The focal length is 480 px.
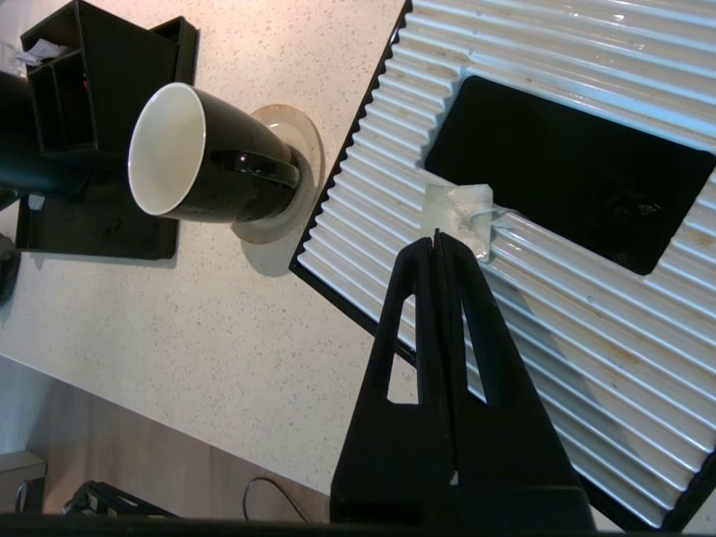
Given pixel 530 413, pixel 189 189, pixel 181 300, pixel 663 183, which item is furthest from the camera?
pixel 181 300

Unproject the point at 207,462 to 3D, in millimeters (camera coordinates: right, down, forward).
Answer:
(-566, 735, 1849)

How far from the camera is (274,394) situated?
15.49 inches

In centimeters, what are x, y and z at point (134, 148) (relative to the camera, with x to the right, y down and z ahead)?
(-16.2, -8.7, 36.0)

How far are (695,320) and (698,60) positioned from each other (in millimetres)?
58

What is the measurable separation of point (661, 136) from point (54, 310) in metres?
0.725

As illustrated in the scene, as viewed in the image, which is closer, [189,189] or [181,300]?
[189,189]

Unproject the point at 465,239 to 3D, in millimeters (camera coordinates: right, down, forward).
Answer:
(30, -8, 130)

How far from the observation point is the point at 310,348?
1.221ft

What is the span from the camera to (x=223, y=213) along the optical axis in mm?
351

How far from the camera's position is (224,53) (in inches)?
18.33

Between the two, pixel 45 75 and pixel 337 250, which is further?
pixel 45 75

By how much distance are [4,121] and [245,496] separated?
151.0 cm

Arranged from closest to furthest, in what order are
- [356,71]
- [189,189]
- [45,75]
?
1. [189,189]
2. [356,71]
3. [45,75]

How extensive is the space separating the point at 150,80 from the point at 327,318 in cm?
29.3

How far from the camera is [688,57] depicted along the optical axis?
0.336ft

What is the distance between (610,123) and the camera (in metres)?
0.112

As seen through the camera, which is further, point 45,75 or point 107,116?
point 45,75

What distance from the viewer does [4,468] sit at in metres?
2.598

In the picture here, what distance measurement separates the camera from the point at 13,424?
3.054 meters

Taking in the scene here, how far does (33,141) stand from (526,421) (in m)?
0.643

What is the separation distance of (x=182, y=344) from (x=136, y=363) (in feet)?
0.283

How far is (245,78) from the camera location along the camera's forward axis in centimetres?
44.3
